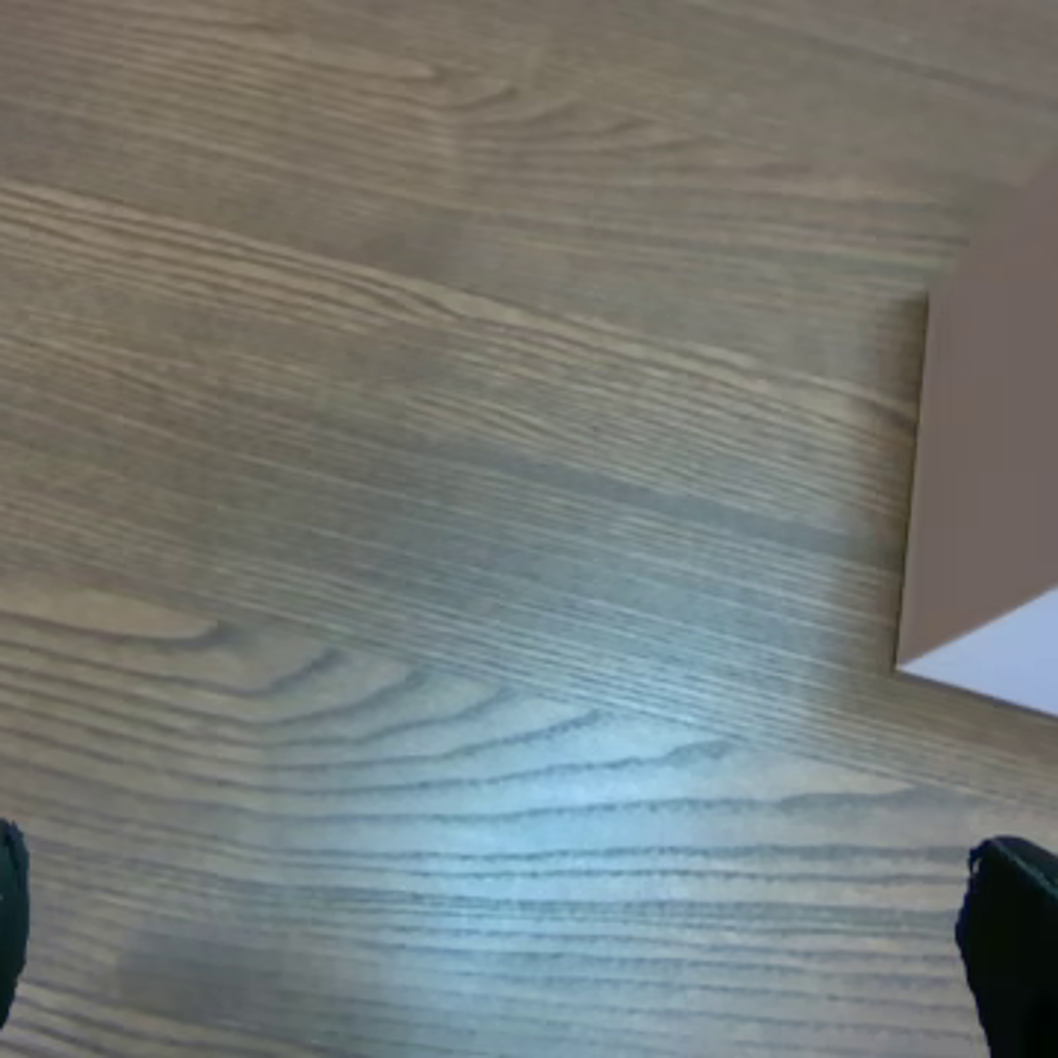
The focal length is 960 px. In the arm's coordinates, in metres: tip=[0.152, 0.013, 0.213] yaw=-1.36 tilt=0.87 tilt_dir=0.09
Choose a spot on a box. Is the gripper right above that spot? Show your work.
Box: at (1033, 633)
Spot straight below the gripper: (392, 919)
Gap right in the image ≈ 0.191 m
Gap up in the image ≈ 0.083 m
Image right, in the arm's axes = (cos(yaw), sin(yaw)) = (cos(-1.36), sin(-1.36)) = (0.209, -0.978)
Image up, in the arm's axes = (-sin(yaw), cos(yaw)) = (0.978, 0.209)
Move = gap right · image right + gap up · image up = 0.191 · (0.209, -0.978) + 0.083 · (0.978, 0.209) = (0.121, -0.169) m
New position = tip + move = (0.152, 0.013) + (0.121, -0.169) = (0.273, -0.156) m
Length of the move = √(0.121² + (-0.169)²) = 0.208 m
Lined up (within 0.02 m)? 0.208 ≥ 0.02, so no
